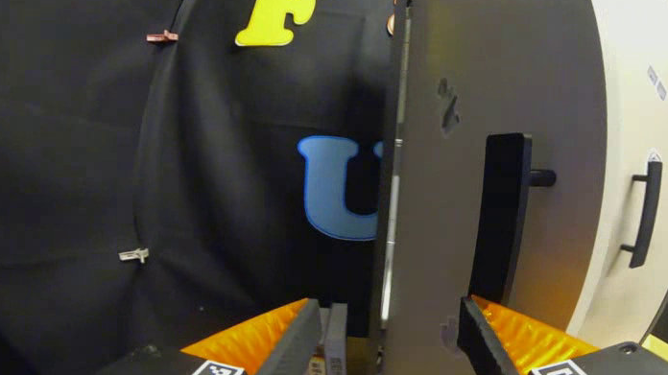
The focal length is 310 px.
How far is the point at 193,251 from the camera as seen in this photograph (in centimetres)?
82.1

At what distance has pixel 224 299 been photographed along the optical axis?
84.1 cm

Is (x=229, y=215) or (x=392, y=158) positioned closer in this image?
(x=392, y=158)

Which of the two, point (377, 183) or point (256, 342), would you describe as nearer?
point (256, 342)

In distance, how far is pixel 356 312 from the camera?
2.793ft

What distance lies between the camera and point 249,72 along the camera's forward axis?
2.639ft

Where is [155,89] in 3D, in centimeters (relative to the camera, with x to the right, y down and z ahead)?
(-54.0, -30.0, 75.1)

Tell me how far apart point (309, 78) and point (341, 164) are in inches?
11.44

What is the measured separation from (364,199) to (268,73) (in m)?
0.486

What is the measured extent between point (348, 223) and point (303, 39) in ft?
2.020

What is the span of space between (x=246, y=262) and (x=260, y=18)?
819 millimetres

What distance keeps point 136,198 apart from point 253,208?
0.350 m

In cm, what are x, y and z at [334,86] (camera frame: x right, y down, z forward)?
(-0.6, -31.6, 81.1)

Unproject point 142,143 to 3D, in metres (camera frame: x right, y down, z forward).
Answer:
(-0.550, -0.121, 0.739)

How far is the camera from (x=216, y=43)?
2.597ft

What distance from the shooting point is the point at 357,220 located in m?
0.834

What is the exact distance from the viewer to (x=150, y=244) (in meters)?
0.764

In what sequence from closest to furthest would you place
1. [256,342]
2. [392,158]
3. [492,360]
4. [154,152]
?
[492,360] < [256,342] < [392,158] < [154,152]

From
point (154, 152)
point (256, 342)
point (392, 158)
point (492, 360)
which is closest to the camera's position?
point (492, 360)

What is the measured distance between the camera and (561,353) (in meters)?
0.069

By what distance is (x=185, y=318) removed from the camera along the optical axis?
812 millimetres

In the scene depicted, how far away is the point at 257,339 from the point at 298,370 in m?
0.024

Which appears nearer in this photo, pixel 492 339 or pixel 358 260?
pixel 492 339
